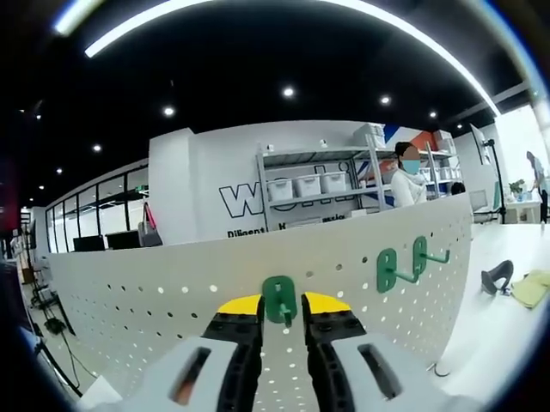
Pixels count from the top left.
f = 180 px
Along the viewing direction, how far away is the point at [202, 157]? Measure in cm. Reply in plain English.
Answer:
Roughly 250 cm.
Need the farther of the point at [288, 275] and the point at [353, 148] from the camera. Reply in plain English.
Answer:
The point at [353, 148] is deeper.
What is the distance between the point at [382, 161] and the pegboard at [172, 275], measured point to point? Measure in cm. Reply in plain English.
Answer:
Around 319 cm.
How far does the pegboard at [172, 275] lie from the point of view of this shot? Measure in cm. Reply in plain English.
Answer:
That's 12 cm.
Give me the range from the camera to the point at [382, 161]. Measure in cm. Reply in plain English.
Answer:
Around 260 cm.
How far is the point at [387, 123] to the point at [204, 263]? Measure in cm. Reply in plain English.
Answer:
I get 422 cm.
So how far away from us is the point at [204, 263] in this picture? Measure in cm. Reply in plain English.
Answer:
Roughly 13 cm.
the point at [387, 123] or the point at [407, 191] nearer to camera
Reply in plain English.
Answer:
Going with the point at [407, 191].
